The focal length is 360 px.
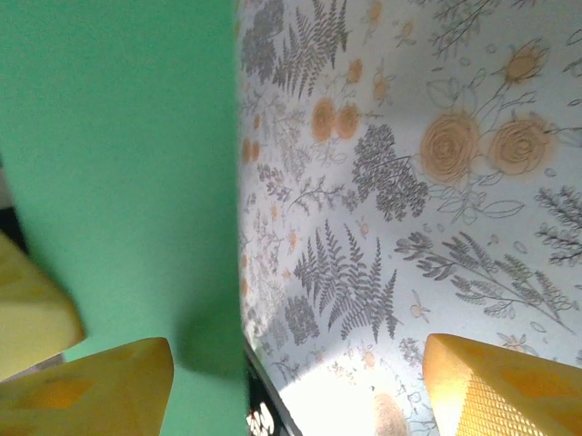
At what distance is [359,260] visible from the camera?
281 millimetres

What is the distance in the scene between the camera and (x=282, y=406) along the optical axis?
412mm

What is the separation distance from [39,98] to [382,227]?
21.7 centimetres

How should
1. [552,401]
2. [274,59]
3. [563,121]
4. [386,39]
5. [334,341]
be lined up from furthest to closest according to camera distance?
[274,59] > [334,341] > [386,39] > [563,121] > [552,401]

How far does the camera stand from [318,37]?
335mm

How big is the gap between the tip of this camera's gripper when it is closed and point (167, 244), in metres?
0.045

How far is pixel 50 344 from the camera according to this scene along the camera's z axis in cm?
10.7

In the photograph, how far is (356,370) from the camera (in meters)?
0.287

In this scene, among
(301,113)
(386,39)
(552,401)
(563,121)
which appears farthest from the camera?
(301,113)

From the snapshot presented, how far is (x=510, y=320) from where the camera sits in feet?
0.568

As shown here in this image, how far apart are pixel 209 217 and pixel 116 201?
0.025 meters

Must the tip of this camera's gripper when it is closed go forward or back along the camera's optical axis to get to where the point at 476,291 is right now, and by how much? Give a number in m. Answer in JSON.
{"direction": "forward", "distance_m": 0.096}

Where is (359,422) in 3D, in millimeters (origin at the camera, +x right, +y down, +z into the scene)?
(53, 165, 284)

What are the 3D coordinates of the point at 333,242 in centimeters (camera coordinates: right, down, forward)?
(3.5, 2.2, 31.6)

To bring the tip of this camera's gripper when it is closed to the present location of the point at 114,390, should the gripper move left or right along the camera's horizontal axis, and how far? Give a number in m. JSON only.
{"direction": "left", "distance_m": 0.035}

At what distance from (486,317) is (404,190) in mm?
92

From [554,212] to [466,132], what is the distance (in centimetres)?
6.3

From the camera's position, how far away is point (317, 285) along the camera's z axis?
1.120 feet

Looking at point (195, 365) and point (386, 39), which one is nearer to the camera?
point (195, 365)

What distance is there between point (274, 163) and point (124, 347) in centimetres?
36.3

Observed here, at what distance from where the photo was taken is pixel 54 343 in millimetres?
107

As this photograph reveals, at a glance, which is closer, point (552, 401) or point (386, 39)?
point (552, 401)

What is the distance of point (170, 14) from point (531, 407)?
10.2cm

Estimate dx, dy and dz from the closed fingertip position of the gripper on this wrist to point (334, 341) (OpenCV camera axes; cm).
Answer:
(3.5, 7.4, 22.2)

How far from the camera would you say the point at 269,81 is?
441mm

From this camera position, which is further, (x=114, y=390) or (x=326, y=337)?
(x=326, y=337)

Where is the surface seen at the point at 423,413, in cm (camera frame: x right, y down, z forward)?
(8.2, 12.5, 22.4)
